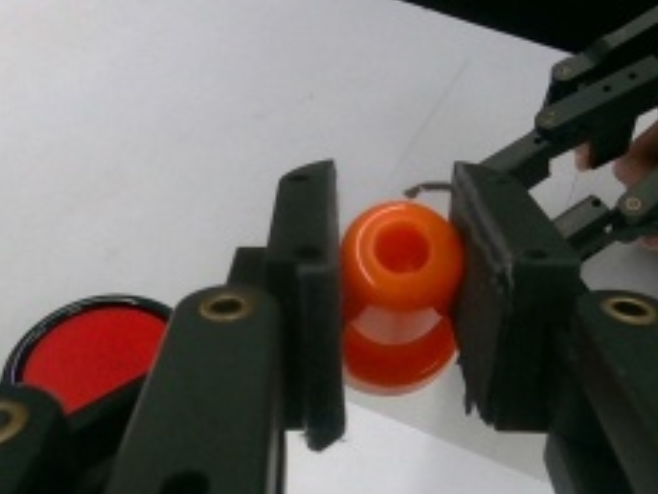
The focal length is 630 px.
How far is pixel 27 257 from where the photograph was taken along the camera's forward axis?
26.9cm

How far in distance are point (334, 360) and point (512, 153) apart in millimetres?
169

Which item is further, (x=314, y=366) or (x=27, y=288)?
(x=27, y=288)

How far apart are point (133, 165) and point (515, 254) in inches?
10.76

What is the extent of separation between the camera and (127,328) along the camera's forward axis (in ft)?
0.769

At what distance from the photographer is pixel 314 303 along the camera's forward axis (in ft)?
0.255

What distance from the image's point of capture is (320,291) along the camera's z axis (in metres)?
0.078

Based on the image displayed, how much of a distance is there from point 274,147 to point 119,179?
0.270 ft

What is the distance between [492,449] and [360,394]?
0.176 ft

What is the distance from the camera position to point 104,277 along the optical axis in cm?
26.6

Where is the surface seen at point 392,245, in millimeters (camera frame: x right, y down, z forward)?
(10, 0, 98)

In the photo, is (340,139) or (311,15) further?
(311,15)

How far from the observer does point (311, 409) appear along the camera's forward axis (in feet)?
0.265

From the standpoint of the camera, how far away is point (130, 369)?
0.223m

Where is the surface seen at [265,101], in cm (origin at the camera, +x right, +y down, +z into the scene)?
(-3.7, -8.5, 37.2)

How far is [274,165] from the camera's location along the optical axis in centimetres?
33.2

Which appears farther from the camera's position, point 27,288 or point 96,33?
point 96,33

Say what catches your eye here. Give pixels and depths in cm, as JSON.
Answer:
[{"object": "orange knob-shaped stamp", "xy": [400, 265], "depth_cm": 10.0}]
